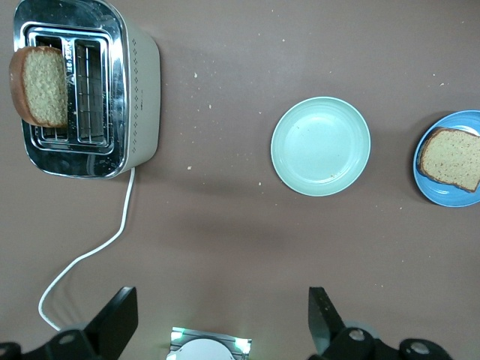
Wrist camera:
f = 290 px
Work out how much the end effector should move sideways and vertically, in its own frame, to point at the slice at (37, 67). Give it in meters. left: 0.255 meters / up: 0.193 meters
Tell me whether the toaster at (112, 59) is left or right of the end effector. left
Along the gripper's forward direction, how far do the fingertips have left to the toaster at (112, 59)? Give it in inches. approx. 9.7 inches
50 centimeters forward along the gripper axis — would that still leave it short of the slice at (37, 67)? no
